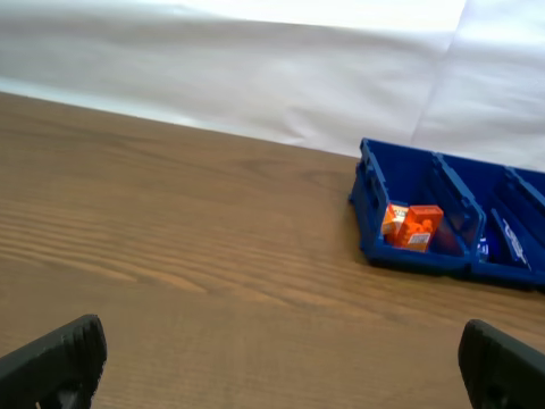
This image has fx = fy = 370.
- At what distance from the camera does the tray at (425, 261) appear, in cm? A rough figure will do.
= 37
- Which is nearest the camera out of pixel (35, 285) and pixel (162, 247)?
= pixel (35, 285)
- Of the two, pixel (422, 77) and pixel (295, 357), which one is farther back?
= pixel (422, 77)
